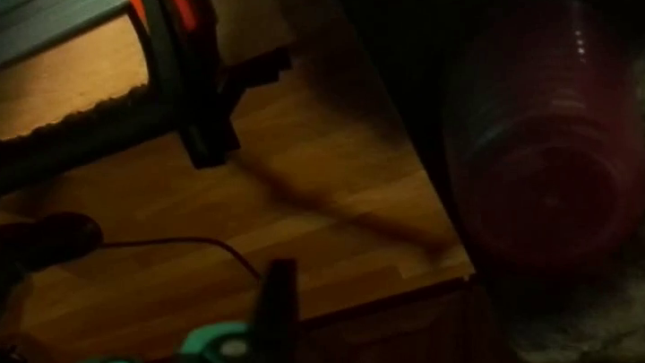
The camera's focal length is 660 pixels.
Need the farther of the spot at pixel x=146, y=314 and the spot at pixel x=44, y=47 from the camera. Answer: the spot at pixel x=146, y=314
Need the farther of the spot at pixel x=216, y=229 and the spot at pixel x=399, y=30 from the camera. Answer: the spot at pixel x=216, y=229
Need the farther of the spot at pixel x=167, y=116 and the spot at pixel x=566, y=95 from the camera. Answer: the spot at pixel x=167, y=116
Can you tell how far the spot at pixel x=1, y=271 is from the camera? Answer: about 175.4 centimetres
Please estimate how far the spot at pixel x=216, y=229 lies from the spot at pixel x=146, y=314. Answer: about 48.6 centimetres
